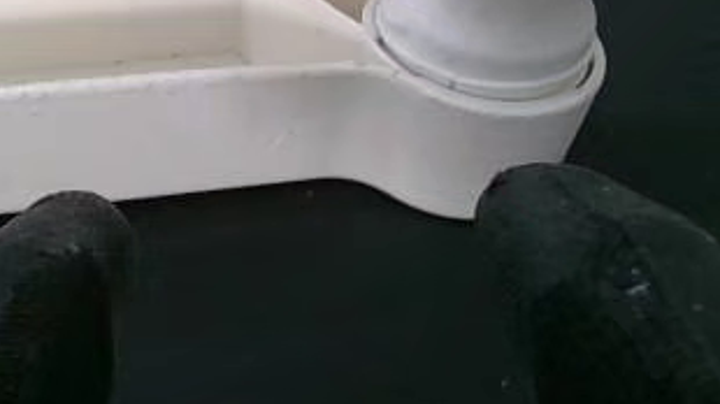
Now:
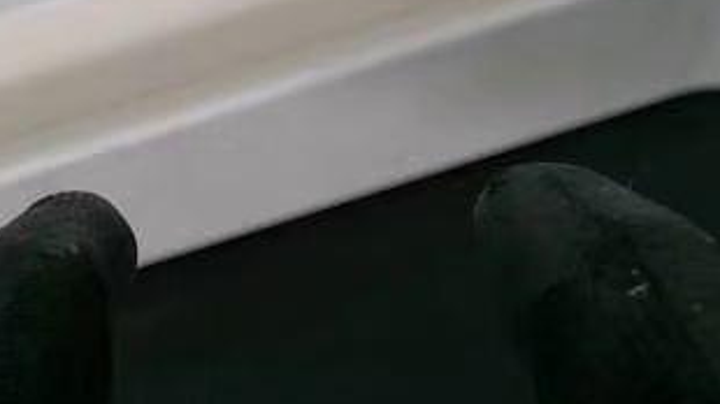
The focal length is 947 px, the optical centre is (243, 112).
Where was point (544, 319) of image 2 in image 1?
on the gripper
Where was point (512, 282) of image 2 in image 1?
on the gripper
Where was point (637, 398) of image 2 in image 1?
on the gripper
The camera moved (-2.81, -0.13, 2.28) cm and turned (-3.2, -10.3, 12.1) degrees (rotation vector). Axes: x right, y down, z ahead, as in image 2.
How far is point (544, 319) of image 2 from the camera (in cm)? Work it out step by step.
Match in image 1: it moves with the camera, so can't triangulate
Estimated depth ≈ 8.0 cm
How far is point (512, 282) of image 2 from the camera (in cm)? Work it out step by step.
Match in image 1: it moves with the camera, so can't triangulate
Estimated depth ≈ 8.8 cm
